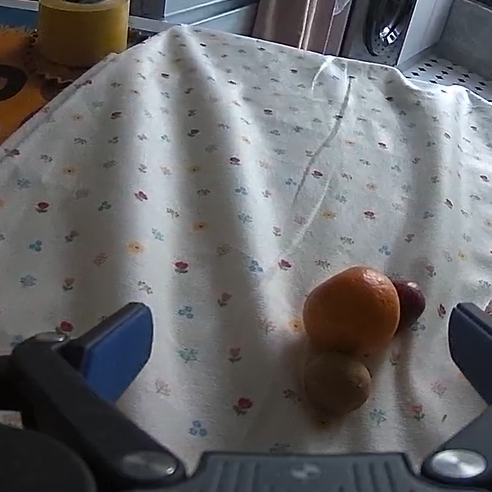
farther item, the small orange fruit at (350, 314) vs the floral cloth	the floral cloth
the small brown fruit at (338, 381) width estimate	1.1 inches
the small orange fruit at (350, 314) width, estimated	1.7 inches
